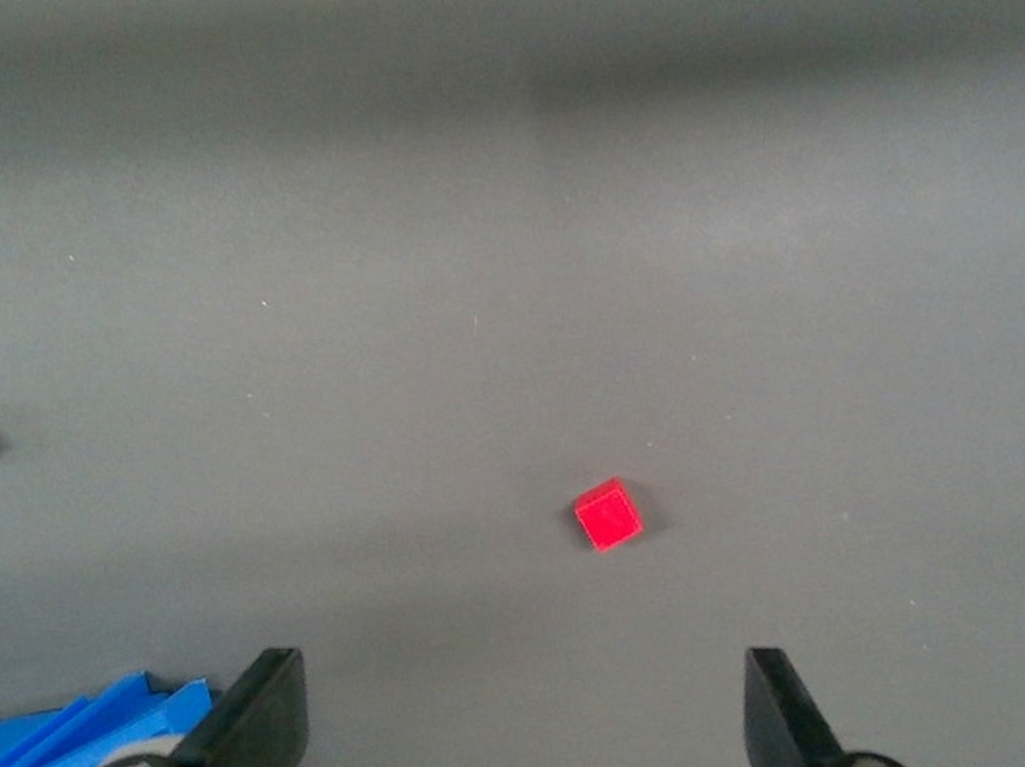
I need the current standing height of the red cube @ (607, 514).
approximately 2.9 cm
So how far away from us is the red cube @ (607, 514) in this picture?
approximately 53.7 cm
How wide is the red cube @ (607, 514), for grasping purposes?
approximately 3.9 cm
